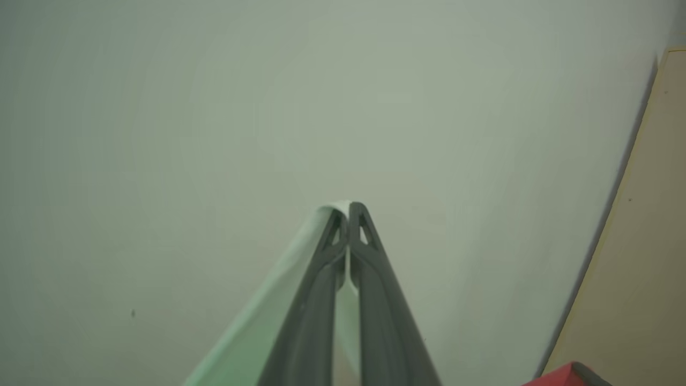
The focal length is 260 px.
The z-distance from the camera to the point at (134,146) is 29 cm.
The segment joining the point at (106,275) and the point at (134,146) has a length of 16 cm.
In camera coordinates, the point at (132,256) has a depth of 31 cm.
The photo places the point at (106,275) at a depth of 30 cm.
The point at (71,333) lies at roughly 29 cm from the camera.
The point at (136,254) sits 31 cm from the camera.
